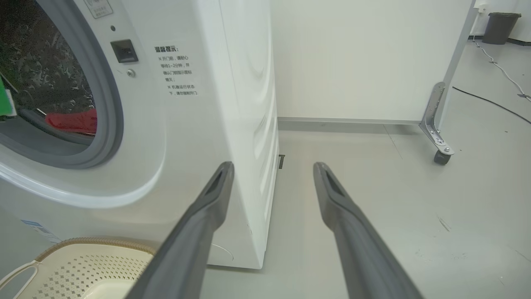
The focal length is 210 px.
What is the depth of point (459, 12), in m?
0.528
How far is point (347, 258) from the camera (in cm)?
6.5
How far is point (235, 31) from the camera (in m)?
0.233
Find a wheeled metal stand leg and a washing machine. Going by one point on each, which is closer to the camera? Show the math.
Wheeled metal stand leg: pixel (426, 125), depth ≈ 73.3 cm
Washing machine: pixel (139, 77), depth ≈ 20.5 cm
Compare the depths: 20.5 < 73.3
Closer: washing machine
